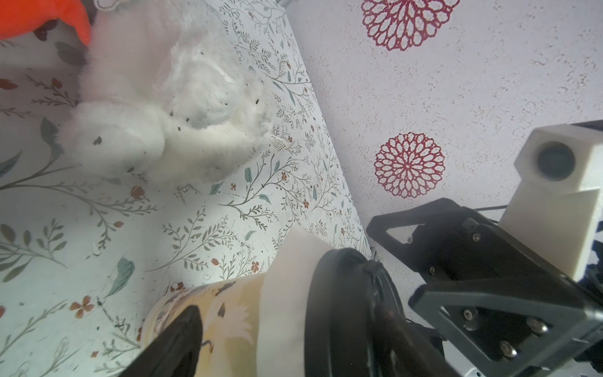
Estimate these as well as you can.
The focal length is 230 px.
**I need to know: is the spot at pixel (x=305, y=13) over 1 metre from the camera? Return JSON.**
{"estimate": false}

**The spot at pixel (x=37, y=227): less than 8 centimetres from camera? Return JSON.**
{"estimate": false}

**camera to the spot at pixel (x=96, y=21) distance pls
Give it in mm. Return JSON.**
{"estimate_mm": 156}

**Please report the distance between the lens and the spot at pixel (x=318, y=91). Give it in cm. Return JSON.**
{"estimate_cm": 67.7}

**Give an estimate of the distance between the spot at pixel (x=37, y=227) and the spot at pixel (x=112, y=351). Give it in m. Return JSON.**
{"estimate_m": 0.095}

